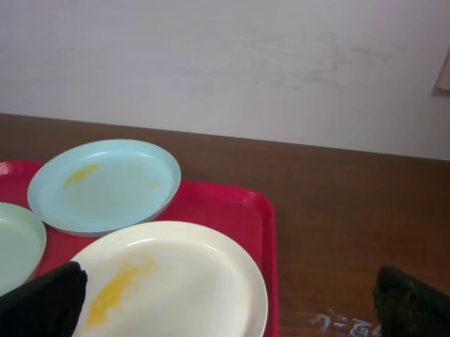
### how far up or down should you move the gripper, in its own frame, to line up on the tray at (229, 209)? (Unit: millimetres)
down by 151

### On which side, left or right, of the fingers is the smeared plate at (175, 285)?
left

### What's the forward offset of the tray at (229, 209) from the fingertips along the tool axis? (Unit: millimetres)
279

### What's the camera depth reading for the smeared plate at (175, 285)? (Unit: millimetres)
294

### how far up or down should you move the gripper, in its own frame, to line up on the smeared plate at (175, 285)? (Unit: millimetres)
down by 155

